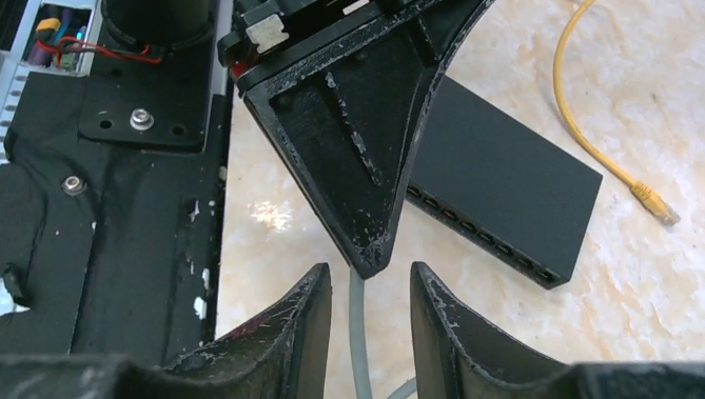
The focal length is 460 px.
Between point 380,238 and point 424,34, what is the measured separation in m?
0.07

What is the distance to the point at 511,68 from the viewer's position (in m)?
0.40

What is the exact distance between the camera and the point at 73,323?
0.23m

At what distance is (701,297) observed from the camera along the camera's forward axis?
1.091 ft

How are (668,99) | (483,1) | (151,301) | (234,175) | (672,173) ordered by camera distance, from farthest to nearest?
(668,99) > (672,173) > (234,175) > (151,301) > (483,1)

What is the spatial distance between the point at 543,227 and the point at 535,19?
248mm

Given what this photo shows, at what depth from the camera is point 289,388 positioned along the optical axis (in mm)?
77

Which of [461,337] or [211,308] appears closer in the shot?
[461,337]

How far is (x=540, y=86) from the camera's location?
0.40 metres

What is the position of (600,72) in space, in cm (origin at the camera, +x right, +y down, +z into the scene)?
(24.1, -12.4, 42.8)

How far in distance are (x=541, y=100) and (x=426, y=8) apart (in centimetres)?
28.8

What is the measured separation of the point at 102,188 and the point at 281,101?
17.5cm

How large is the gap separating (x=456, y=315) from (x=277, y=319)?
39 millimetres

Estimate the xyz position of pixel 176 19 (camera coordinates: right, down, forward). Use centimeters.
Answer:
(-11.0, -11.3, 29.5)

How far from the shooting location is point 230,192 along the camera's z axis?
29.1 cm

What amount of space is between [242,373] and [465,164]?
0.27 metres

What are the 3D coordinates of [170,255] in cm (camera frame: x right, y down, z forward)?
(-10.2, 3.2, 26.3)

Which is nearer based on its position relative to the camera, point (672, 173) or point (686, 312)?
point (686, 312)

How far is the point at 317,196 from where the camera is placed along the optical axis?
159 millimetres

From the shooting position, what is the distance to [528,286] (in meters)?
0.30

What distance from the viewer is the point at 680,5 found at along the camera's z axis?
0.52m

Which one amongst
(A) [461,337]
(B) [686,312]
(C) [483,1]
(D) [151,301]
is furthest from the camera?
(B) [686,312]

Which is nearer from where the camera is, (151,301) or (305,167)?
(305,167)
